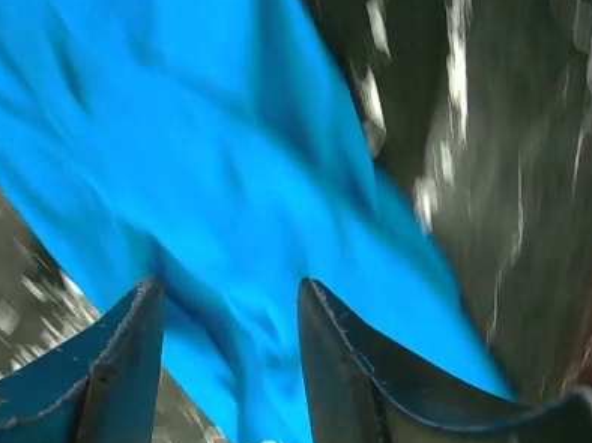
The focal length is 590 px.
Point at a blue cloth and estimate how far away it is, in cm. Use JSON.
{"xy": [107, 21], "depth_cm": 28.3}
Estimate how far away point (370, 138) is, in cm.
28.7
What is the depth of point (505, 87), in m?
0.27
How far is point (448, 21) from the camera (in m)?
0.27
